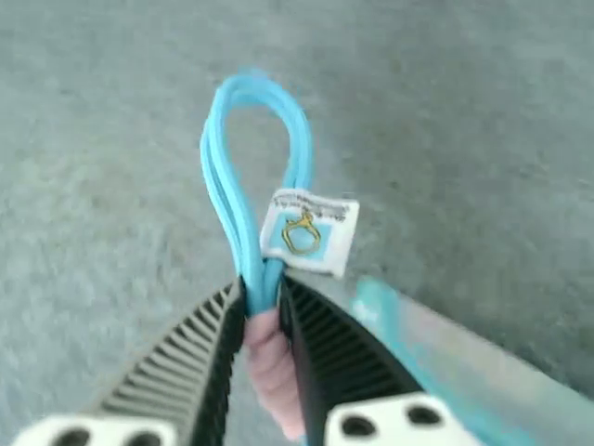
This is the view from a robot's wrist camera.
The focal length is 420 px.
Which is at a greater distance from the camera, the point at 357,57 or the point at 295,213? The point at 357,57.
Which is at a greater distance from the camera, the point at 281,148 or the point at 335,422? The point at 281,148.
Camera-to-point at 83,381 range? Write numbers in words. Twenty-eight centimetres.
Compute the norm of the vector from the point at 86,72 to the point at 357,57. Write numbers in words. Seventeen centimetres.
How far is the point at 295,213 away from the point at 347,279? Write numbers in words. Twelve centimetres.
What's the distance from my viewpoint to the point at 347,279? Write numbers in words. Twenty-five centimetres.
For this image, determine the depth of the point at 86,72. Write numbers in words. Twenty-seven centimetres.
